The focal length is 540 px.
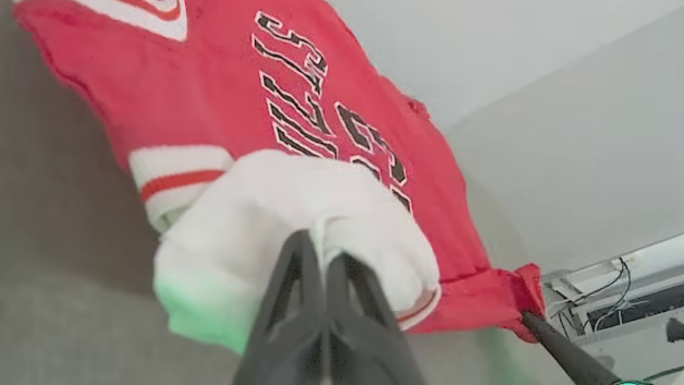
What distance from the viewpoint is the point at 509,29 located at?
2.190 ft

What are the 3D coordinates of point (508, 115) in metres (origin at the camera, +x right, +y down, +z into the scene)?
(0.246, -0.116, 0.806)

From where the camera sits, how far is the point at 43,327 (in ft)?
0.525

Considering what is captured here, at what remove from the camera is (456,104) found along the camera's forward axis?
0.776 metres

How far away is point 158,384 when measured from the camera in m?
0.182

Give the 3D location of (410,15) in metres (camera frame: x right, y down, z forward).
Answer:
(0.080, -0.210, 0.633)

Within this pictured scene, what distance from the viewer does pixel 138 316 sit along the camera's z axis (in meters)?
0.186

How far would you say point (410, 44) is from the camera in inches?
26.36

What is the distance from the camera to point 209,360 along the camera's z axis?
0.662ft

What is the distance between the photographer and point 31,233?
16.8 cm

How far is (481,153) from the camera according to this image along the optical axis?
0.879 m

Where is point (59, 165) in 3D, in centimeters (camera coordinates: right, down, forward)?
(-10.0, -1.0, 18.6)

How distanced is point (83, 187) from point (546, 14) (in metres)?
0.613
